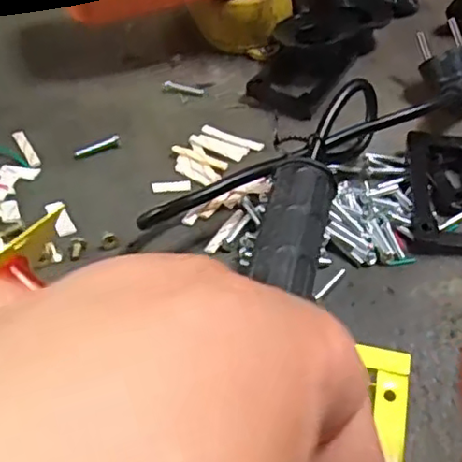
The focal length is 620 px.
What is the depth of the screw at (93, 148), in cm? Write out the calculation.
Endpoints: (74, 158), (119, 139)
Actual span: about 2.5 cm
Span in pixels = sqrt((119 - 74)^2 + (158 - 139)^2) = 49 px
Depth = focal length * actual span / span in pixels = 620 * 2.5 / 49 = 31.6 cm
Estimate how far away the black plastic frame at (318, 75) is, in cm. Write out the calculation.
Endpoints: (365, 29), (288, 117)
Actual span: about 7.0 cm
Span in pixels = sqrt((365 - 288)^2 + (117 - 29)^2) = 117 px
Depth = focal length * actual span / span in pixels = 620 * 7.0 / 117 = 37.1 cm
